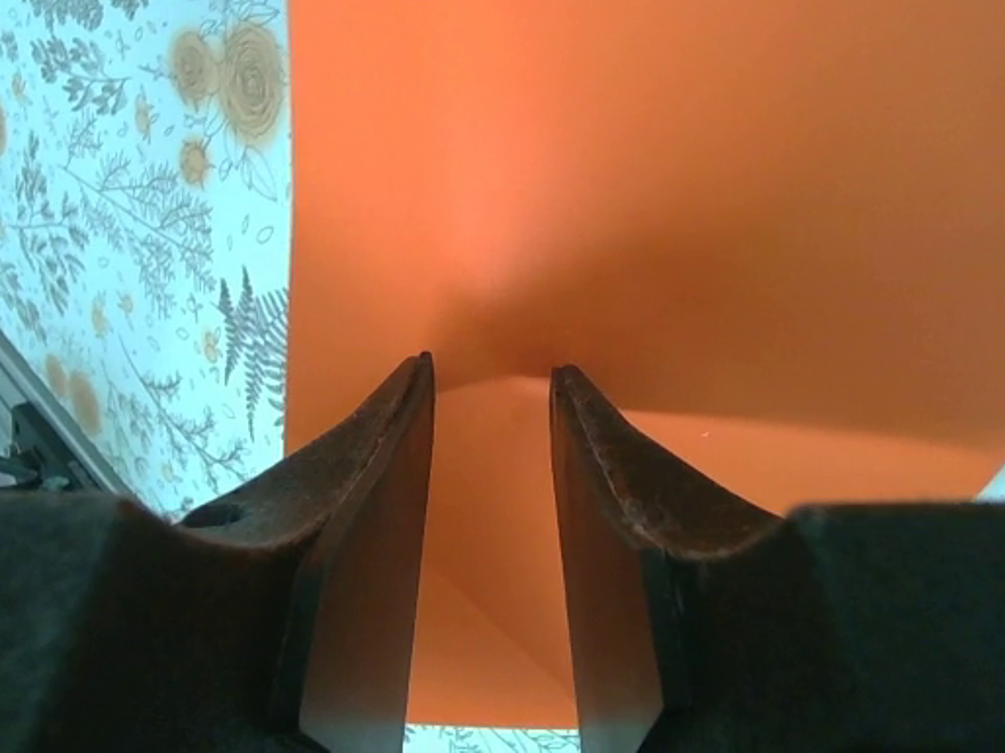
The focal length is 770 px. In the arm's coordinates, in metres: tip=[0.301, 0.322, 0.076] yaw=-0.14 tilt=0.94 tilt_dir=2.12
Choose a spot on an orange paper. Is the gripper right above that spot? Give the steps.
Orange paper: at (718, 112)
Spot straight below the gripper: (511, 371)
Error right in the image ≈ 0.032 m
Error up in the image ≈ 0.051 m
Image right, in the arm's axes = (cos(yaw), sin(yaw)) = (cos(-0.14), sin(-0.14)) = (0.990, -0.140)
Image up, in the arm's axes = (-sin(yaw), cos(yaw)) = (0.140, 0.990)
Move = error right × image right + error up × image up = 0.032 × (0.990, -0.140) + 0.051 × (0.140, 0.990) = (0.039, 0.046) m
Target = tip + move = (0.301, 0.322) + (0.039, 0.046) = (0.340, 0.368) m
Length of the move = √(0.039² + 0.046²) = 0.060 m
Lined up (within 0.02 m)? 0.060 ≥ 0.02, so no
